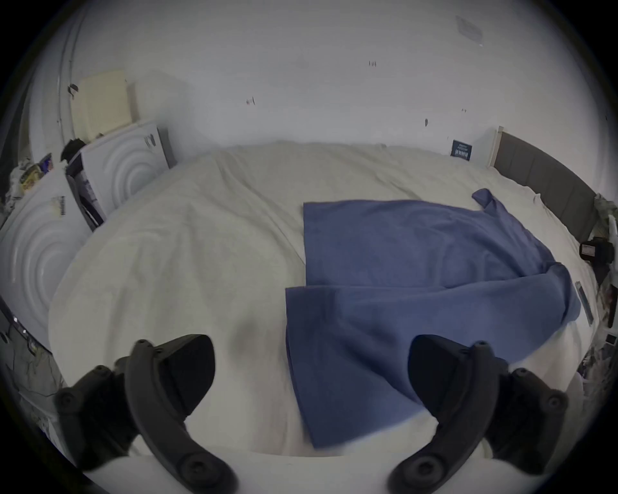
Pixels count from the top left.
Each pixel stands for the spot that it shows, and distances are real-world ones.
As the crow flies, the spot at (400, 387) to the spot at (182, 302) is twenty-six centimetres.
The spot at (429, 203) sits thirty-three centimetres from the camera.
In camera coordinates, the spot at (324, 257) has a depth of twenty-four centimetres.
